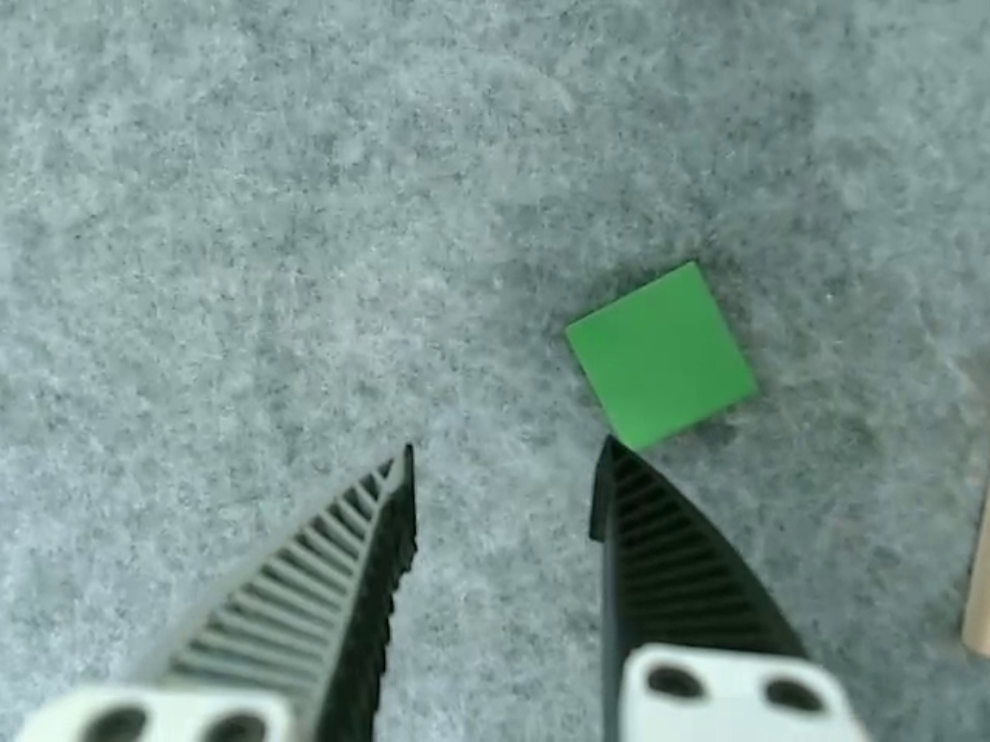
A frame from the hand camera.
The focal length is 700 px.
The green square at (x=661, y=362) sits 17.1 cm from the camera.
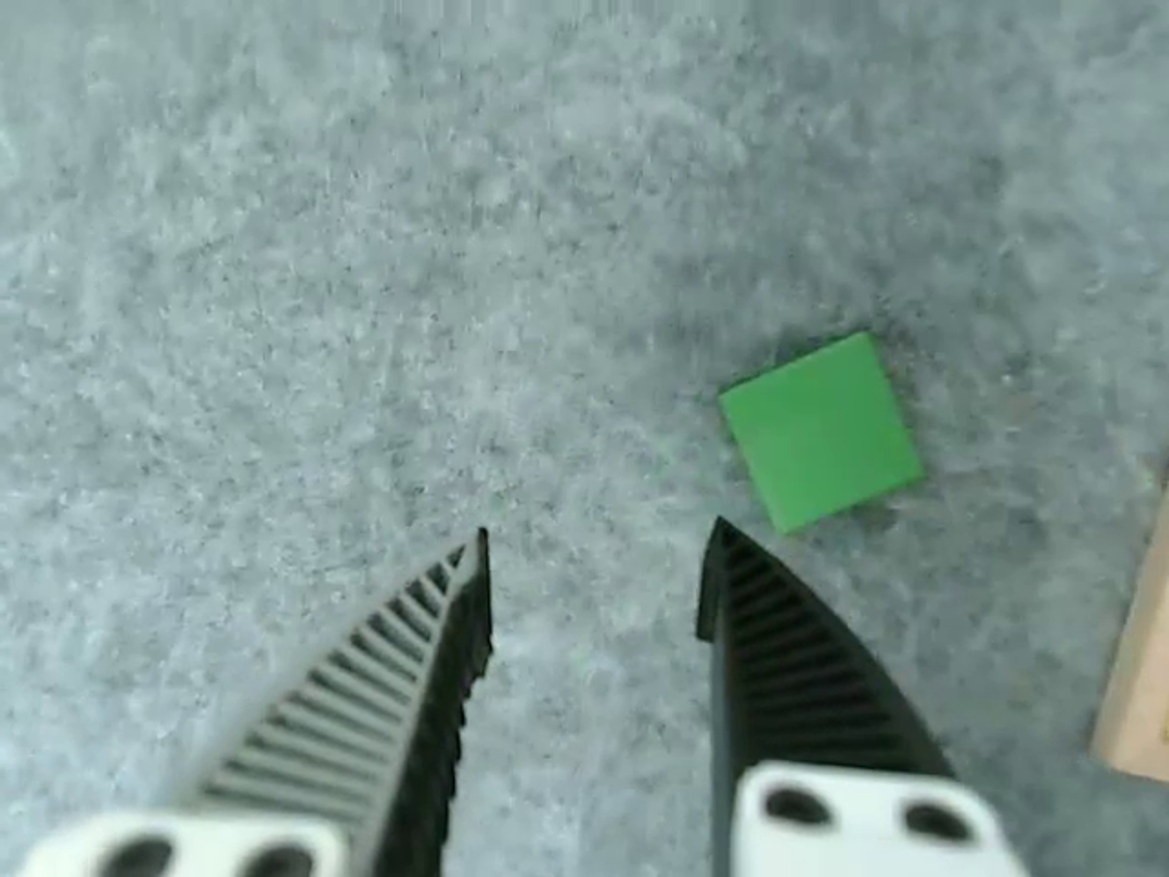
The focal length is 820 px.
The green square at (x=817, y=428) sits 18.6 cm from the camera.
